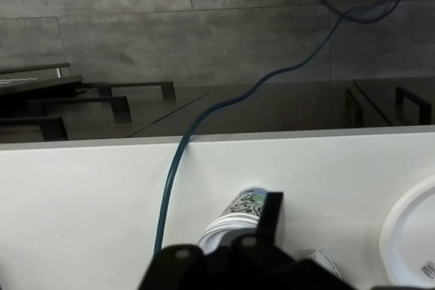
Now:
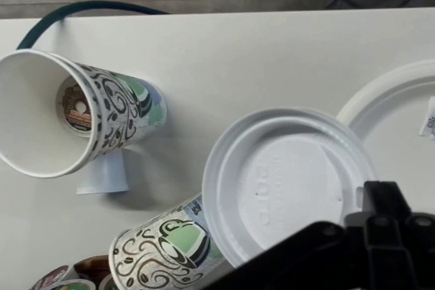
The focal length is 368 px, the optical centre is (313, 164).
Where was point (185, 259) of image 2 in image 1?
out of view
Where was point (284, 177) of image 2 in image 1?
out of view
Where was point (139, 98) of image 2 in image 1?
hidden
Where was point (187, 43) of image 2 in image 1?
[284, 158]
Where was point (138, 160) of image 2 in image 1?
hidden
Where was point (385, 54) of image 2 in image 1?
[424, 161]
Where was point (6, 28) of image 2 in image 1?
[139, 151]
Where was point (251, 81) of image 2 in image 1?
[331, 181]
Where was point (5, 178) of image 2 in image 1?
[142, 255]
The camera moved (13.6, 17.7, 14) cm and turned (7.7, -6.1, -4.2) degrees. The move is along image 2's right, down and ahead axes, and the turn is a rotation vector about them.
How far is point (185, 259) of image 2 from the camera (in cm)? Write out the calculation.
Same point in image 1: out of view, so can't triangulate
Depth by eye ~ 31.7 cm
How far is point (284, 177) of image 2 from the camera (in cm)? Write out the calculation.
Same point in image 1: out of view, so can't triangulate
Depth by eye ~ 20.2 cm
